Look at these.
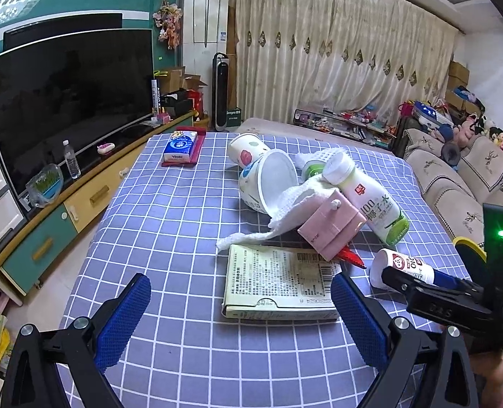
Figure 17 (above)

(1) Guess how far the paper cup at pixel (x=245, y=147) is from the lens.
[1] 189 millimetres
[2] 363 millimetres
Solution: 2
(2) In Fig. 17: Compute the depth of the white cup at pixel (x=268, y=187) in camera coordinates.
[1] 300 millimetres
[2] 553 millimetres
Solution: 1
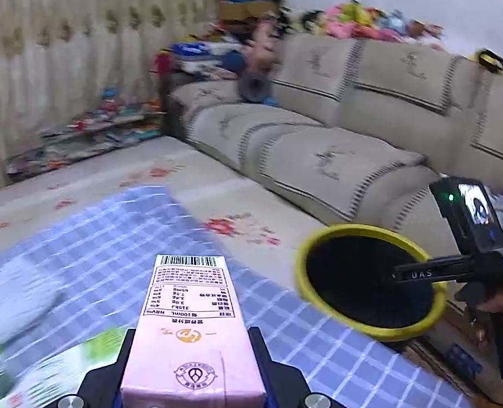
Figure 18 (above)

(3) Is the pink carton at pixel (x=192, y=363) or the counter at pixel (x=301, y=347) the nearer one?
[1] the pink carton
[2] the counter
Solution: 1
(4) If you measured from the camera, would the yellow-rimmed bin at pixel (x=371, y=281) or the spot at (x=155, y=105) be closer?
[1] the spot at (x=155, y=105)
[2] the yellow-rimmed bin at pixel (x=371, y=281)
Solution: 2
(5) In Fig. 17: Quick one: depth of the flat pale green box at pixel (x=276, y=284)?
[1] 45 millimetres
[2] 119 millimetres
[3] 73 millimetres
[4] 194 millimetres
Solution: 4
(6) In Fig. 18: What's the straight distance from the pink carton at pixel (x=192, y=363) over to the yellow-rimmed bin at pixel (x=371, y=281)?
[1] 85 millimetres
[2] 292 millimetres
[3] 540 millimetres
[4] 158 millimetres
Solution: 3
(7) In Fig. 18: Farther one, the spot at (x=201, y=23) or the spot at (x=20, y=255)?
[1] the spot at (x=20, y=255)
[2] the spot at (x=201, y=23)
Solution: 2
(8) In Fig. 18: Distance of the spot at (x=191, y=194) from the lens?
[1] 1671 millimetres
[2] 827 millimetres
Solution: 1
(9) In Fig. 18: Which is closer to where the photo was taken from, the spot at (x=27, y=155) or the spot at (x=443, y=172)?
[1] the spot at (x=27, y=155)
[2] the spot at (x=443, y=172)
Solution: 2
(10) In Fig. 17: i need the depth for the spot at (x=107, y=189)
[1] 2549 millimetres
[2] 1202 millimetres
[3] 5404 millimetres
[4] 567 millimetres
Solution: 2
